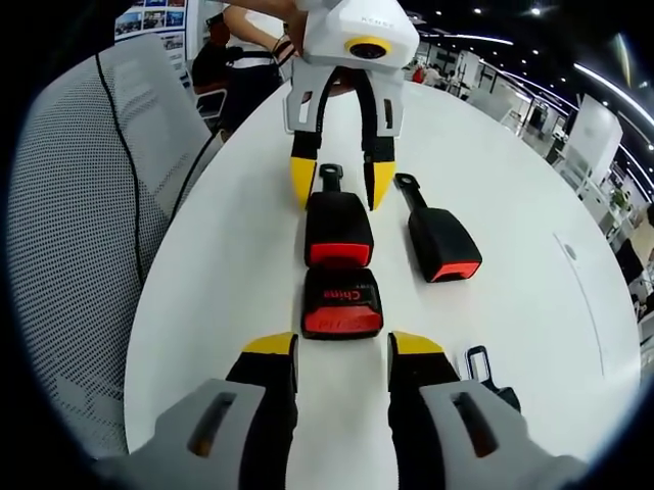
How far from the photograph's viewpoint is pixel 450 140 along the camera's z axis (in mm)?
431

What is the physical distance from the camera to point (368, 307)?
128 mm

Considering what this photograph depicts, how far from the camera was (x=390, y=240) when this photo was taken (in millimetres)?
202

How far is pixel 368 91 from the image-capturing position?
0.501 ft

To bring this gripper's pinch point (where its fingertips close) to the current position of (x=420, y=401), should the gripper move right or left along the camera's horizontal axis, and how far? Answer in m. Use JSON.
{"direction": "right", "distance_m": 0.024}

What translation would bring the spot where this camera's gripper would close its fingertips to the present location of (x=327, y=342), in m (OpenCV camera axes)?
(-0.010, 0.005, 0.011)

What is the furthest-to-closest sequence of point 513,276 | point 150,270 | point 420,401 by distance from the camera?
point 513,276 → point 150,270 → point 420,401

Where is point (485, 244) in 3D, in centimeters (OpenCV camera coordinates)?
(18.0, 0.0, 21.6)

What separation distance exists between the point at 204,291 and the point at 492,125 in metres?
1.19

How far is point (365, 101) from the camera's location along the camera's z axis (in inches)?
6.38

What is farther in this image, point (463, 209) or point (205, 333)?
point (463, 209)

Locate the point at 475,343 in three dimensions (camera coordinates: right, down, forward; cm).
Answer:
(11.6, 8.2, 13.9)

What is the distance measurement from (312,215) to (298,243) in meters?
0.03

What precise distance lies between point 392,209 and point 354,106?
1.526 feet

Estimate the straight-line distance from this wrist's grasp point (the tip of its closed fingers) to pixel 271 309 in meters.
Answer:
0.06

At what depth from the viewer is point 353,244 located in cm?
15.4

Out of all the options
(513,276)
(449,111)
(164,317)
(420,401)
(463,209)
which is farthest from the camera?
(449,111)

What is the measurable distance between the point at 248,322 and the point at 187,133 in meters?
0.29

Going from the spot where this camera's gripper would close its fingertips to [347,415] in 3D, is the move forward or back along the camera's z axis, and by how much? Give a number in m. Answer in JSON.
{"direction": "back", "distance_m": 0.022}

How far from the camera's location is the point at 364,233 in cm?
16.2

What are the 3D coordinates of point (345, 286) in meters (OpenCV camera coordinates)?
(0.006, 0.026, 0.134)

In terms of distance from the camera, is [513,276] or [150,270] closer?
[150,270]

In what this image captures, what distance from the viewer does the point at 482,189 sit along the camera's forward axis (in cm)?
30.1

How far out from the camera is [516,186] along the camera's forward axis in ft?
1.14

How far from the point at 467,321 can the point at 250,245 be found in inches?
7.89

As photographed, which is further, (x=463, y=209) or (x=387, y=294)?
(x=463, y=209)

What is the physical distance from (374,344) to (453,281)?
0.10 meters
